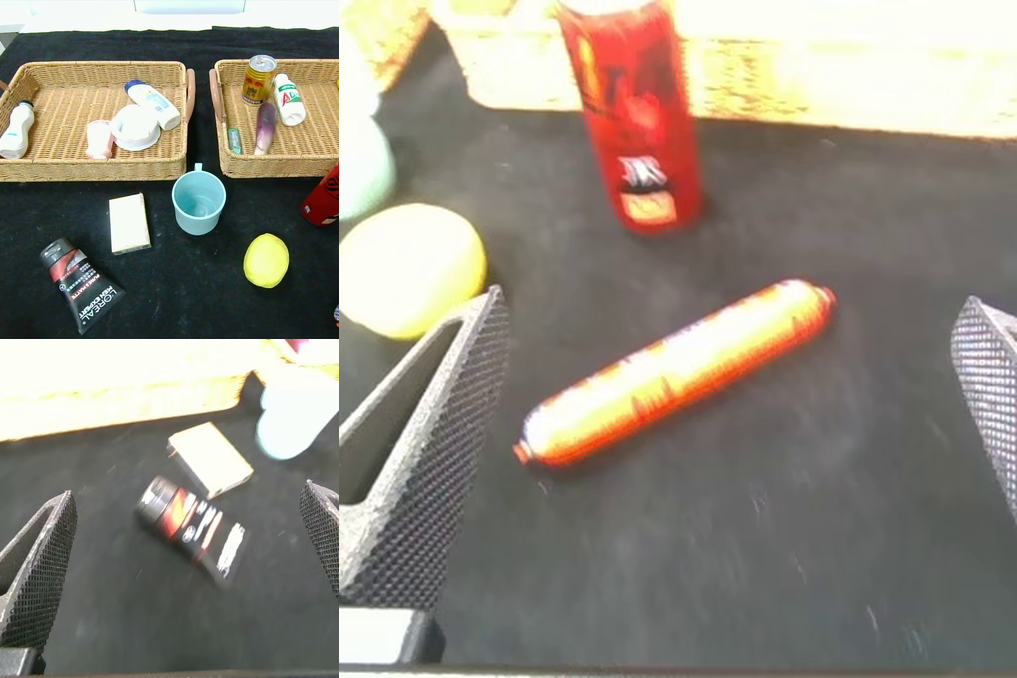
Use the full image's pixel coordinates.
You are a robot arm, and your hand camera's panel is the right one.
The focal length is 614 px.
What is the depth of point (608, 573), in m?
0.279
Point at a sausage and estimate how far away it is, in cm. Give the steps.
Pixel: (675, 370)
Opposite edges: (658, 341), (690, 403)
Span in the image = √((690 - 658)² + (403 - 341)²) = 70 px
Real span ≈ 3.5 cm
Distance from the camera = focal length · real span / span in the image = 614 · 3.5 / 70 = 30.7 cm
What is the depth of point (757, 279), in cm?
34.6
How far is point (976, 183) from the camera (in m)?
0.362
